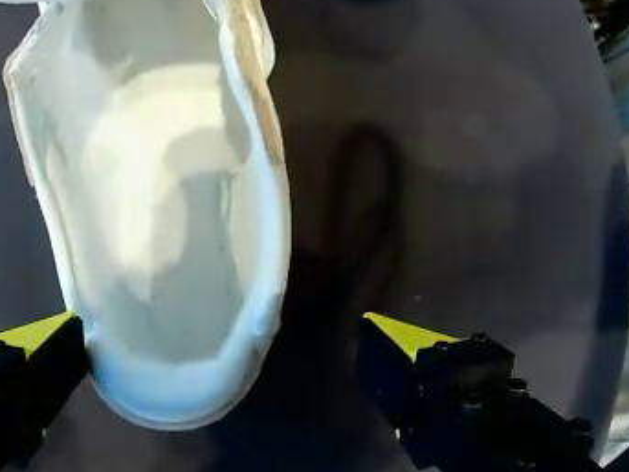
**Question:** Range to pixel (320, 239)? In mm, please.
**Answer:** 221 millimeters

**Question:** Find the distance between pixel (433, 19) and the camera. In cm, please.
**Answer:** 24.1 centimeters

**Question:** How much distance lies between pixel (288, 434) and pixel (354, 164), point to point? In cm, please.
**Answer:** 16.8 centimeters

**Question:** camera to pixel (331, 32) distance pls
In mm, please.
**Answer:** 222 millimeters

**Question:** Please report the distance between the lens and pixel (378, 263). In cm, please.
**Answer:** 23.0 centimeters

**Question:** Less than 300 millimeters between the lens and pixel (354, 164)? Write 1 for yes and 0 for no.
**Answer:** 1

